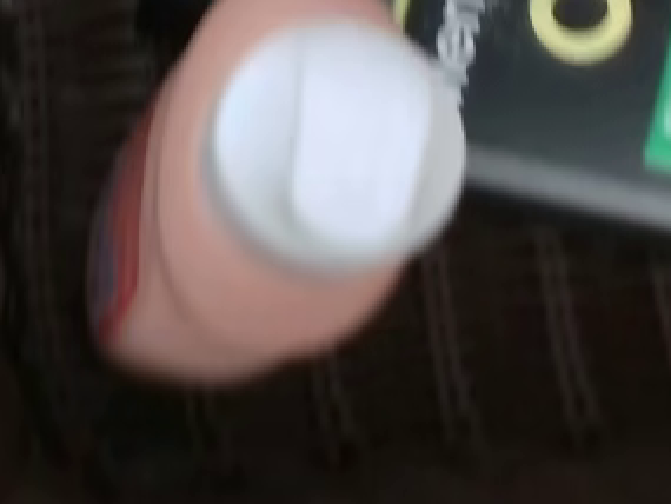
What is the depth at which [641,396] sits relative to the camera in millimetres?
273

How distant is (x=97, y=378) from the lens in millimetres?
270

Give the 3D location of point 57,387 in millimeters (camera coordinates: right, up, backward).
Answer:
(-53, -26, -270)

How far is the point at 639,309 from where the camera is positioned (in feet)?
0.901

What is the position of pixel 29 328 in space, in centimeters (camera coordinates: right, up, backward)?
(-5.8, -1.5, -26.9)

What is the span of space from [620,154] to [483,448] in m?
0.073

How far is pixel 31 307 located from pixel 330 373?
5.8 centimetres

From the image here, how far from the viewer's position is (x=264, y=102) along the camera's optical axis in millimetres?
163

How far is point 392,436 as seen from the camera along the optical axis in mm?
270

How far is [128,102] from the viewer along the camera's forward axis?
0.895 ft

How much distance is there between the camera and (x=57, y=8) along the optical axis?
0.273 metres

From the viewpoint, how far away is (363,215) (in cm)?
16.3

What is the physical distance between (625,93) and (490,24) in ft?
0.074

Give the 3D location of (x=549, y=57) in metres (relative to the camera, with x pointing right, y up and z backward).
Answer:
(0.032, 0.029, -0.216)

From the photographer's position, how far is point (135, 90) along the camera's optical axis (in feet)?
0.895
